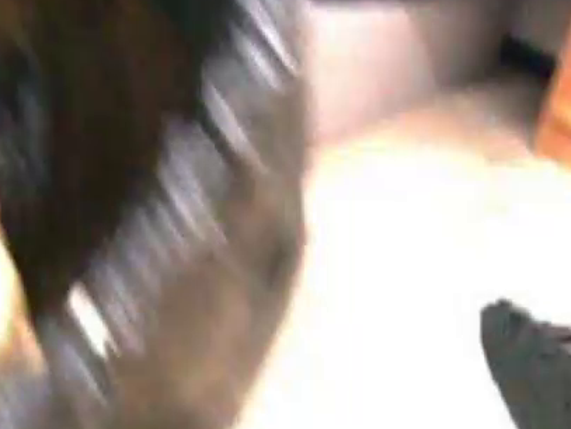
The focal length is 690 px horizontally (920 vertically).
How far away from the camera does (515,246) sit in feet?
3.48

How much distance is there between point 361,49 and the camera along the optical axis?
1.13 metres

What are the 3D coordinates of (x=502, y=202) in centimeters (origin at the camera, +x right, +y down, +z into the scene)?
(33.1, -0.9, 116.3)

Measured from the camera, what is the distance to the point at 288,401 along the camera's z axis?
69.8 cm

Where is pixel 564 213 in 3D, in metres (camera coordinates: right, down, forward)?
(0.426, 0.005, 1.179)

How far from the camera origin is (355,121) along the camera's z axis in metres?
1.20

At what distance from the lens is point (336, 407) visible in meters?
0.71

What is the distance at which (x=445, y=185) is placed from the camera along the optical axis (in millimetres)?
1167

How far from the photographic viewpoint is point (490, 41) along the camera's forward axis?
5.167ft

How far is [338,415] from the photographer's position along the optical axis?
69.9 centimetres

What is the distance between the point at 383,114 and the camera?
4.191 feet

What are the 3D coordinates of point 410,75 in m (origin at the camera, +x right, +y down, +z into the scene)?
(0.211, -0.181, 1.308)
